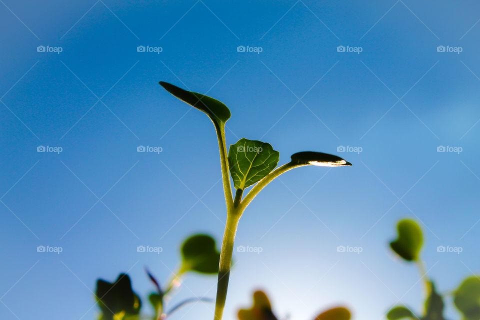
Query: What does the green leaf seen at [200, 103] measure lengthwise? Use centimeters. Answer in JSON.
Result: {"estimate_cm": 1.3}
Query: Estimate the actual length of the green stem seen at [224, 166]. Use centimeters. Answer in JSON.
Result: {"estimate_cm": 1.5}
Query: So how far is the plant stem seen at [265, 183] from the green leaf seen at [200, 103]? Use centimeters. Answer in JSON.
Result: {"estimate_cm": 1.8}
